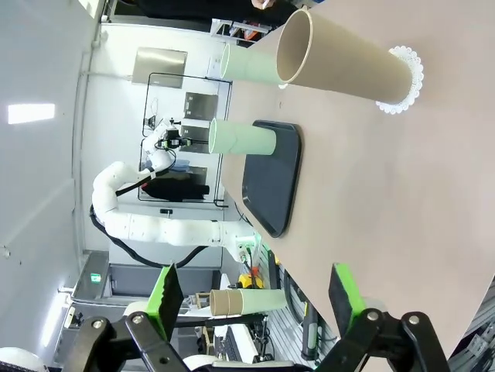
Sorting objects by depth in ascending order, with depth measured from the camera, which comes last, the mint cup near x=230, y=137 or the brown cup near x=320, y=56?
The mint cup.
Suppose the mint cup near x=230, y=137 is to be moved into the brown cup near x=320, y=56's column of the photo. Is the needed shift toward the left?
No.
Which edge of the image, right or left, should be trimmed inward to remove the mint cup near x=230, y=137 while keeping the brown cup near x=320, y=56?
Left.
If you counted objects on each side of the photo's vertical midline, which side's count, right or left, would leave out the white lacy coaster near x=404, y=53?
Left.
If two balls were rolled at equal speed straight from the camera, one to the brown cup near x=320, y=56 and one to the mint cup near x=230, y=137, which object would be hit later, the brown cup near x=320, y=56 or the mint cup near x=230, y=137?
The mint cup.
